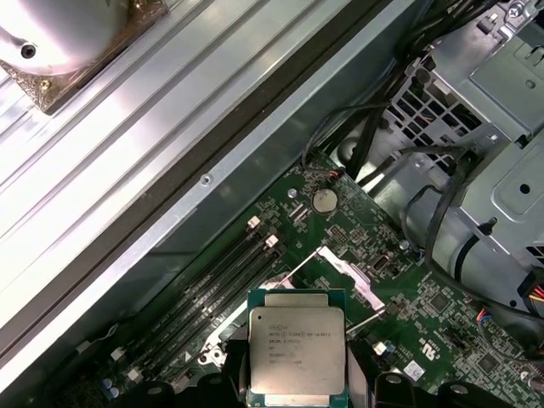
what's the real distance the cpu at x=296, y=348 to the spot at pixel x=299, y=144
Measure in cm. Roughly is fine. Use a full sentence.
The distance of the cpu at x=296, y=348 from the spot at pixel x=299, y=144 is about 15 centimetres.
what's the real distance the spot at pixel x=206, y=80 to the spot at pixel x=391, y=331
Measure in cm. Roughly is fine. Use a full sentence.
The distance of the spot at pixel x=206, y=80 from the spot at pixel x=391, y=331 is about 27 centimetres.
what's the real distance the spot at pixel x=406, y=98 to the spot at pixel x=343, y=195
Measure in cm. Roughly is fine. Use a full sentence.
The distance of the spot at pixel x=406, y=98 from the spot at pixel x=343, y=195 is about 9 centimetres.
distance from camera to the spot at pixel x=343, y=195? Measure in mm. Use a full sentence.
The spot at pixel x=343, y=195 is at a depth of 282 millimetres.
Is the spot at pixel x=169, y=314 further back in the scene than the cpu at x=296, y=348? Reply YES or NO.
YES
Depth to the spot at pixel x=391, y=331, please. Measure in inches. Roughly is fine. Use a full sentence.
Measured from the camera, the spot at pixel x=391, y=331 is 11 inches away.
